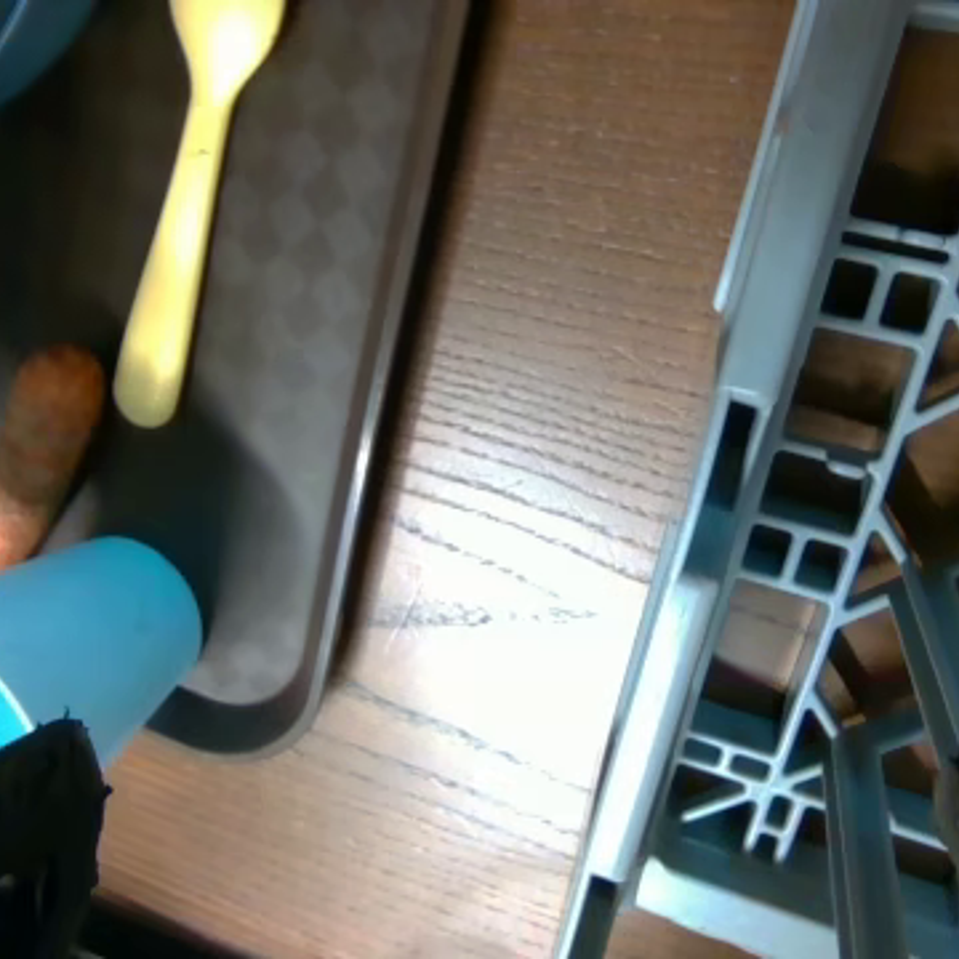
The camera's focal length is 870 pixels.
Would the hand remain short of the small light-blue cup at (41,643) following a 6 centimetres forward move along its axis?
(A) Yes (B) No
A
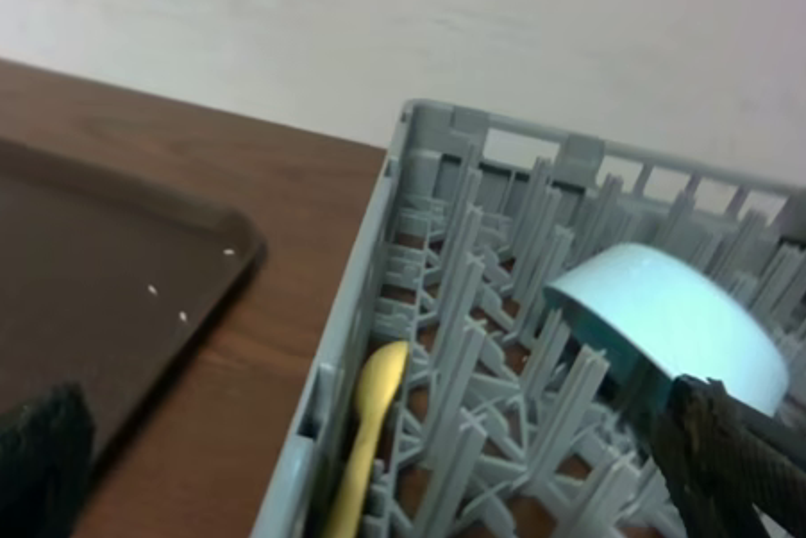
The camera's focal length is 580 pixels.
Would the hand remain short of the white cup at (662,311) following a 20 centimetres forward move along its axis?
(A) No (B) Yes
A
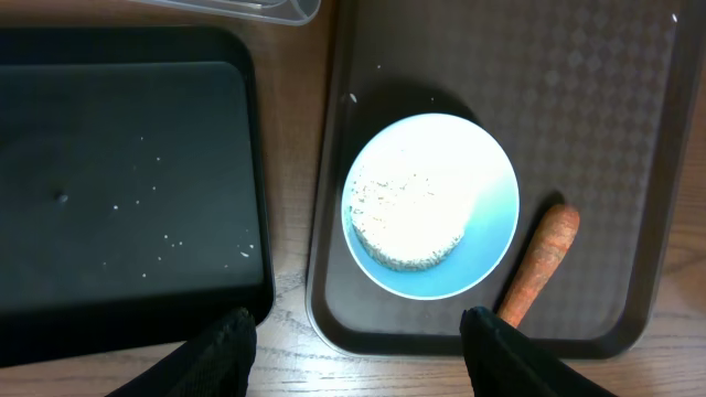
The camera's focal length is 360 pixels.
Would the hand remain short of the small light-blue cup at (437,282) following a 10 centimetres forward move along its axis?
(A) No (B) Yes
B
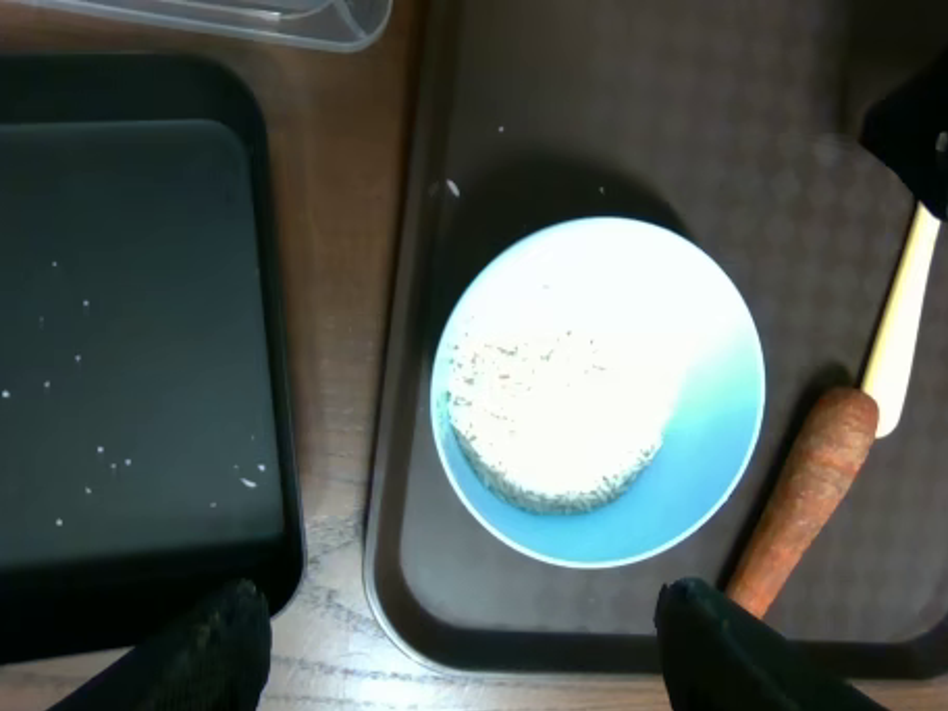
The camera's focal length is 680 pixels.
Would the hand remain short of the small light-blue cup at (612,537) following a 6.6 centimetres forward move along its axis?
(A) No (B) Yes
B
